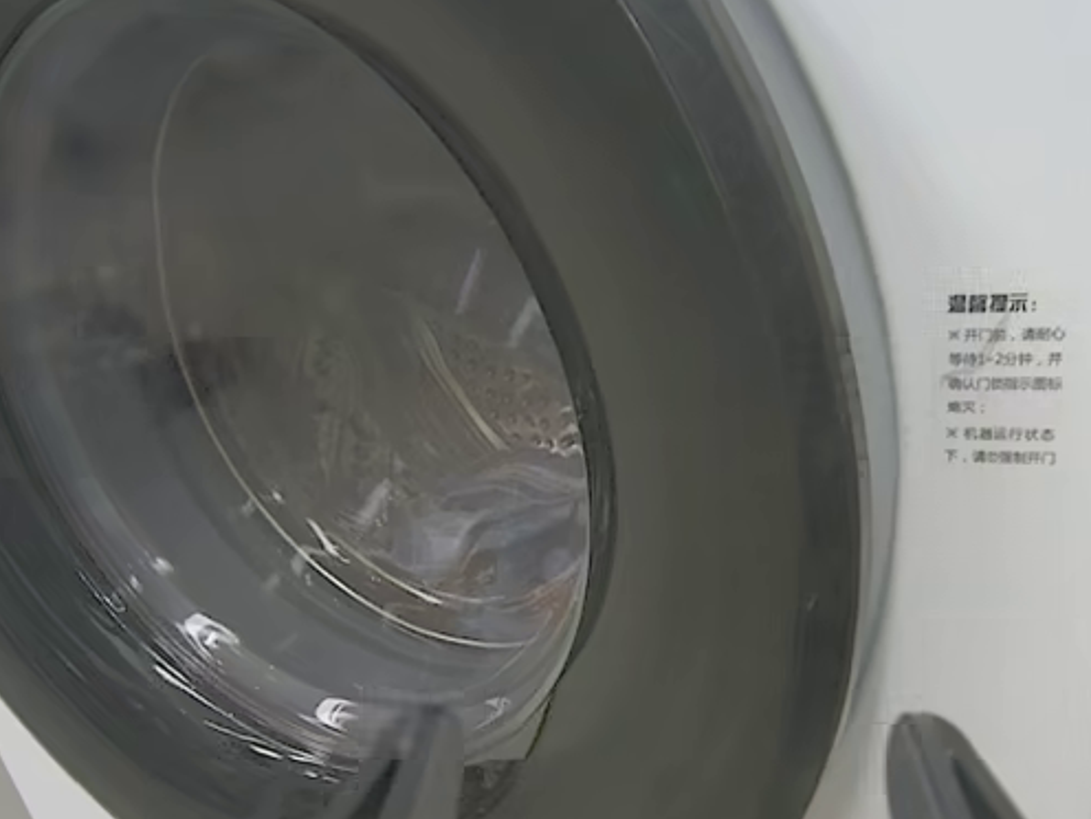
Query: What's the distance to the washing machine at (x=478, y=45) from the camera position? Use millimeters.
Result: 251 millimeters or so.
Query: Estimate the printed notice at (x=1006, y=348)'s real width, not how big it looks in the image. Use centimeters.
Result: About 3.1 centimeters.
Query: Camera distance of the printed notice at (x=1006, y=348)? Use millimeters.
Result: 275 millimeters, roughly.
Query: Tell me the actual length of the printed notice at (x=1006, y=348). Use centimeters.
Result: I make the printed notice at (x=1006, y=348) about 4.6 centimeters.
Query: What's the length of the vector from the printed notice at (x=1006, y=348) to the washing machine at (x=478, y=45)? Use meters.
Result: I get 0.148 meters.
